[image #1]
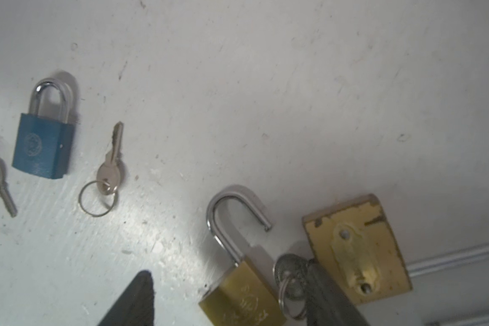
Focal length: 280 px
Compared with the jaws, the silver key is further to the left in the image.
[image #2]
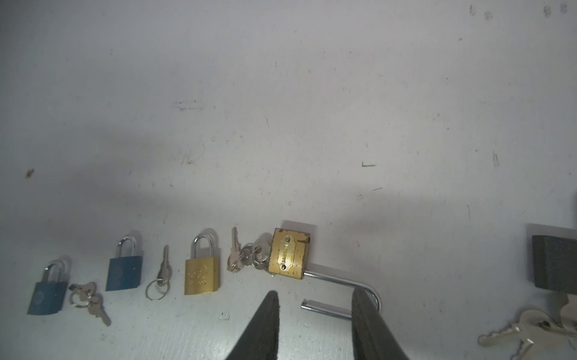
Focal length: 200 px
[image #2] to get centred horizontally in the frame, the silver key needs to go left.
